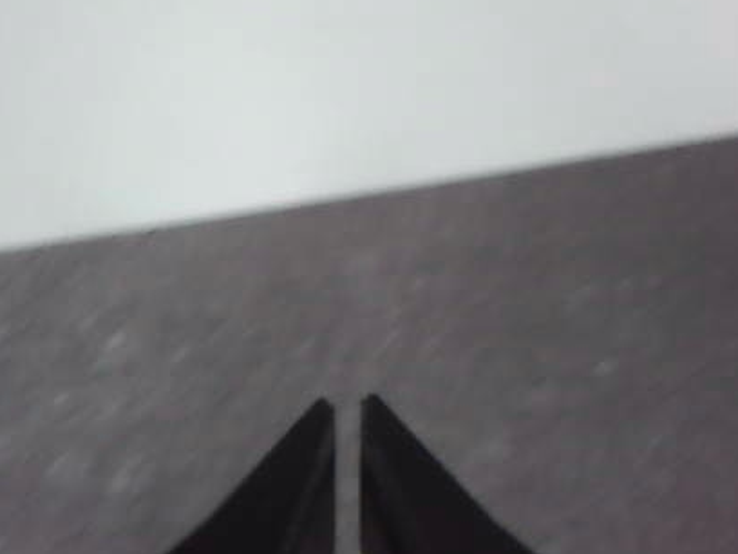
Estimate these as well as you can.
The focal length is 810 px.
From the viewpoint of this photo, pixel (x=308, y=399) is 0.568 m away.
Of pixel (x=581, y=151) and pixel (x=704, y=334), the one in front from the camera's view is pixel (x=704, y=334).
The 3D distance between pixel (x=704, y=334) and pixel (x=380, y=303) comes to 0.234 m.
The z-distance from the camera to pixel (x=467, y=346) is 0.565 m.
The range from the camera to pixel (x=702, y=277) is 0.554 m.
